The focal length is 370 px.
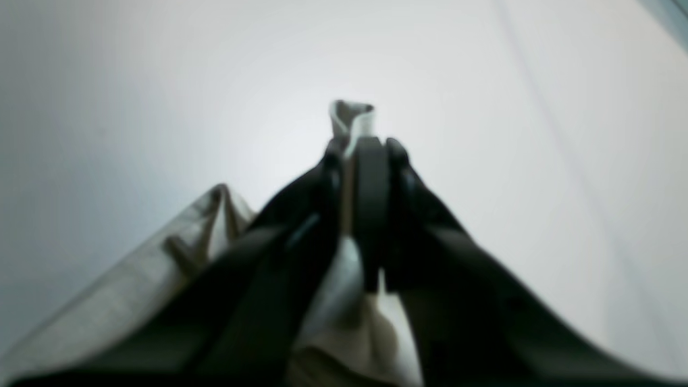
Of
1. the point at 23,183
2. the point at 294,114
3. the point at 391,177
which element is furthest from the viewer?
the point at 294,114

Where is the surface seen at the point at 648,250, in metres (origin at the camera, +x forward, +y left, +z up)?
(0.291, -0.249, -0.046)

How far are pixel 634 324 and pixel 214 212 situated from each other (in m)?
0.305

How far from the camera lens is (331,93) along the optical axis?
23.0 cm

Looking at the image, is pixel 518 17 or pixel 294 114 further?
pixel 518 17

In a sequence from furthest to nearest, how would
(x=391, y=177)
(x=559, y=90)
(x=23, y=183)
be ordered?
(x=559, y=90) > (x=23, y=183) > (x=391, y=177)

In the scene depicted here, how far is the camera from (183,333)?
0.184ft

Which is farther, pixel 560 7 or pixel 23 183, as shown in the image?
pixel 560 7

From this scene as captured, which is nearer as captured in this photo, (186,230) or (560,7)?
(186,230)

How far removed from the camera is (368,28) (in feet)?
0.838

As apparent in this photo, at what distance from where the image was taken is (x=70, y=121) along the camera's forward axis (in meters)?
0.179

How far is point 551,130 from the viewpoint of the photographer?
0.948 feet

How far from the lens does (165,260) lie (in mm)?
173

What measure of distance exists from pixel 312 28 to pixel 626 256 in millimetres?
292

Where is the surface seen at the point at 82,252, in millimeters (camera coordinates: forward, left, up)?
(167, 116, -26)

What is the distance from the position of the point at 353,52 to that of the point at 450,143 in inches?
3.56

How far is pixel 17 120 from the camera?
172 mm

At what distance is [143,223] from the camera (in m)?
0.178

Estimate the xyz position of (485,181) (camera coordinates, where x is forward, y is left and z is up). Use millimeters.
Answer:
(252, -98, 9)

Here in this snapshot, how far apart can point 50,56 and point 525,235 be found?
0.297 metres

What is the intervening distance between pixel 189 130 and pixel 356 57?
118 millimetres

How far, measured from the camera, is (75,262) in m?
0.165

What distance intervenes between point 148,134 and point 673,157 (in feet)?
1.448
